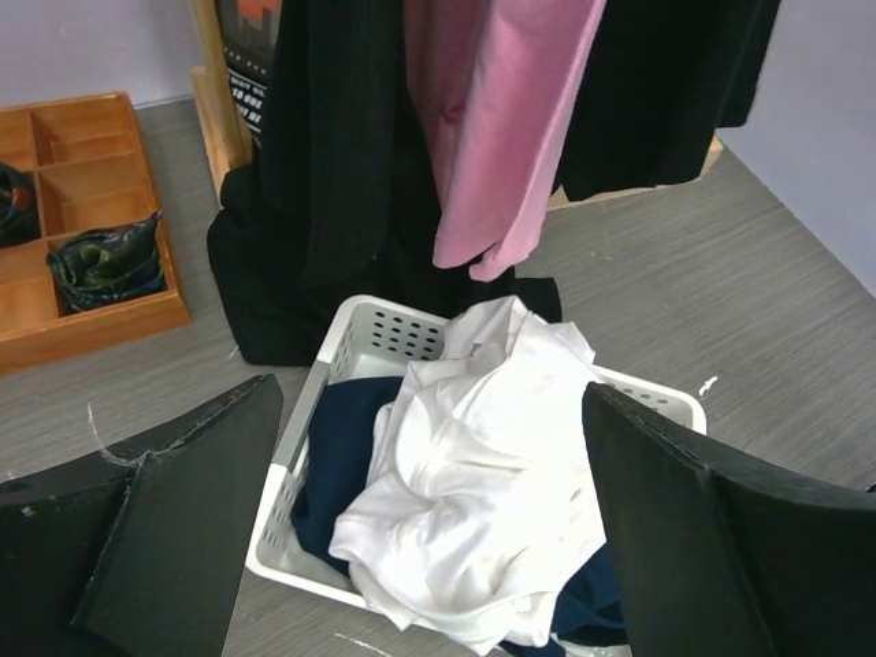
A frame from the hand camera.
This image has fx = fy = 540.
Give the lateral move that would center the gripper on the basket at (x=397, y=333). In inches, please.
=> Left by 1.3in
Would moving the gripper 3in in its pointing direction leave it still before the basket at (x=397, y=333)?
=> Yep
